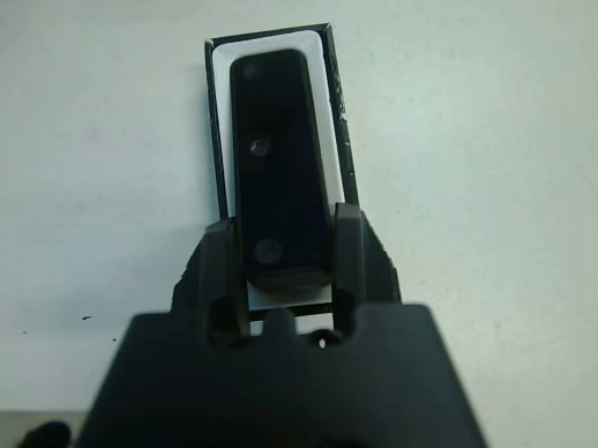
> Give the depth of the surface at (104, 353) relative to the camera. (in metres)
0.131 metres, roughly.
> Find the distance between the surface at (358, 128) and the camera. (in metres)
The depth is 0.150 metres.
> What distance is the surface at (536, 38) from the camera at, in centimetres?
It's about 15.9 centimetres away.
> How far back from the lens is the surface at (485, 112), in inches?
About 6.0 inches from the camera.
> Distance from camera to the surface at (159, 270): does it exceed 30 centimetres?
No
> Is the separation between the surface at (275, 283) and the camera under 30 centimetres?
Yes
